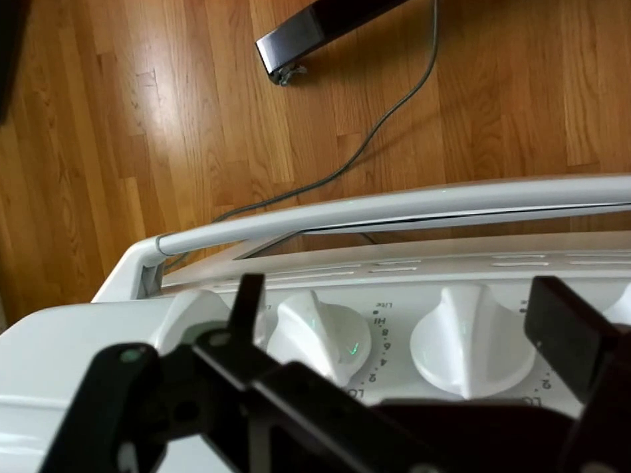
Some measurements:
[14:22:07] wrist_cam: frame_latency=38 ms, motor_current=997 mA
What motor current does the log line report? The log line reports a motor current of 997 mA.
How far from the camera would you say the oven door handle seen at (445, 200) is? 11.6 inches.
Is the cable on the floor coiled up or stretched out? The cable is stretched out in a loose curve across the floor.
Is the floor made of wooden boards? Yes, the floor is made of wooden boards.
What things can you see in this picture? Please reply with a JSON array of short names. ["white stove", "control knobs", "white handle bar", "wooden floor", "dark cable", "black leg with a caster", "black gripper"]
